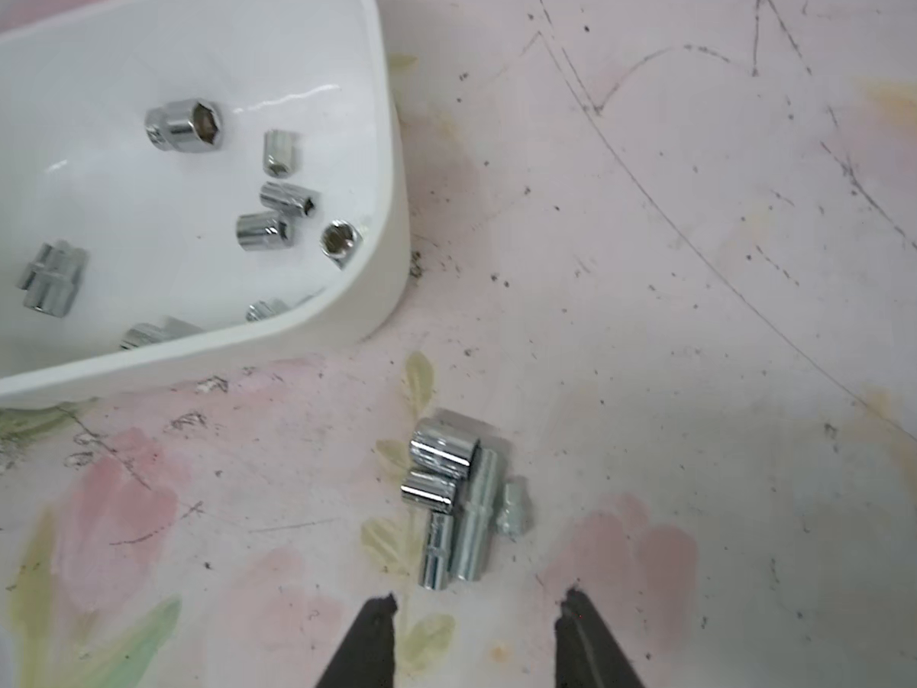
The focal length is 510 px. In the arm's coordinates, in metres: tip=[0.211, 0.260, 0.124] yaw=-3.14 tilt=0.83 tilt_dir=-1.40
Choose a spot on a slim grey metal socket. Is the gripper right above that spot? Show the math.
Slim grey metal socket: pixel (468, 563)
Spot straight below the gripper: (521, 576)
Error right in the image: about -0.021 m
Error up in the image: about 0.004 m
Image right, in the arm's axes = (cos(yaw), sin(yaw)) = (cos(-3.14), sin(-3.14)) = (-1.000, -0.002)
Image up, in the arm's axes = (-sin(yaw), cos(yaw)) = (0.002, -1.000)
Move = error right * image right + error up * image up = -0.021 * (-1.000, -0.002) + 0.004 * (0.002, -1.000) = (0.021, -0.004) m
New position = tip + move = (0.211, 0.260) + (0.021, -0.004) = (0.232, 0.256) m
Length of the move = sqrt(0.021^2 + (-0.004)^2) = 0.021 m
Lined up (within 0.02 m)? 0.021 >= 0.02, so no
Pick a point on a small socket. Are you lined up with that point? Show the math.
Small socket: pixel (264, 232)
Spot straight below the gripper: (521, 576)
Error right in the image: about -0.123 m
Error up in the image: about 0.143 m
Image right, in the arm's axes = (cos(yaw), sin(yaw)) = (cos(-3.14), sin(-3.14)) = (-1.000, -0.002)
Image up, in the arm's axes = (-sin(yaw), cos(yaw)) = (0.002, -1.000)
Move = error right * image right + error up * image up = -0.123 * (-1.000, -0.002) + 0.143 * (0.002, -1.000) = (0.123, -0.143) m
New position = tip + move = (0.211, 0.260) + (0.123, -0.143) = (0.334, 0.117) m
Length of the move = sqrt(0.123^2 + (-0.143)^2) = 0.189 m
Lined up (within 0.02 m)? 0.189 >= 0.02, so no
